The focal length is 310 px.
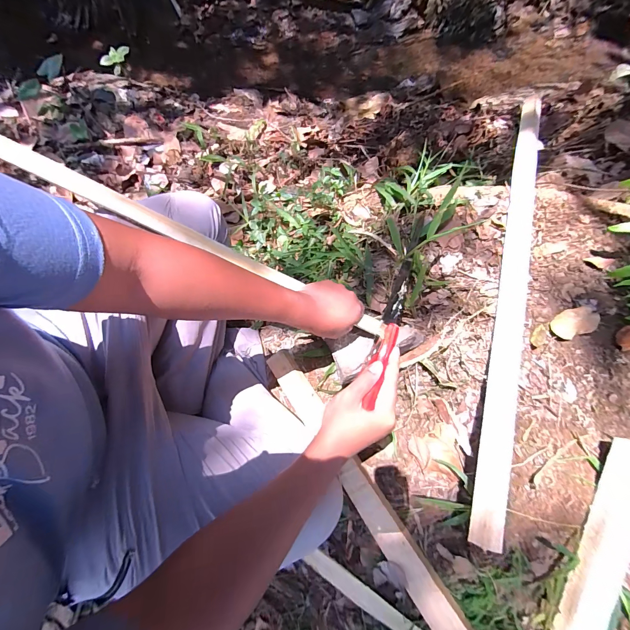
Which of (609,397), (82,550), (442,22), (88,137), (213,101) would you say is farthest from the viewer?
(442,22)

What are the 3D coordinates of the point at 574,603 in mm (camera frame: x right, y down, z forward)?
(403, 449, 479)

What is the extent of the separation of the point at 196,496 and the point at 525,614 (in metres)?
0.567

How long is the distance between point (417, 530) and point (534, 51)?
2269 millimetres

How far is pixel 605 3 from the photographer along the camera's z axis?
168.6 centimetres

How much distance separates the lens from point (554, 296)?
566 mm

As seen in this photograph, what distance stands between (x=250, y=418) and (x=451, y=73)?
187.5 centimetres

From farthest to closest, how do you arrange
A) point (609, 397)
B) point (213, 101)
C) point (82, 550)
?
point (213, 101) → point (609, 397) → point (82, 550)

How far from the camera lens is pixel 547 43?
1.610 meters

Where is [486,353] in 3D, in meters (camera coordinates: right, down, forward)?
(0.306, 0.069, 0.550)

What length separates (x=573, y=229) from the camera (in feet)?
2.012

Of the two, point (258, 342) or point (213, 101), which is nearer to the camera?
point (258, 342)

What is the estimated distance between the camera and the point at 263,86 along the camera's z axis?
61.03 inches

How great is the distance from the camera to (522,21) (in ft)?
5.547

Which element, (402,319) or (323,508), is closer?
(323,508)

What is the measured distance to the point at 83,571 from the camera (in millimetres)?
378

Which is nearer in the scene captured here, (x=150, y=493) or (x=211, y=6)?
(x=150, y=493)

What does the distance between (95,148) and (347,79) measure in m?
1.183

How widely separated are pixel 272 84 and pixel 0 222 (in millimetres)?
1760

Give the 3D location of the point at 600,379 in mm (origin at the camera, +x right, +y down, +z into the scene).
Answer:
(478, 108, 515)

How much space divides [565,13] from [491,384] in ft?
7.832

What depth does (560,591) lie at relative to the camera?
487 millimetres

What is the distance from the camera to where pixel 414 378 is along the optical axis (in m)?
0.592
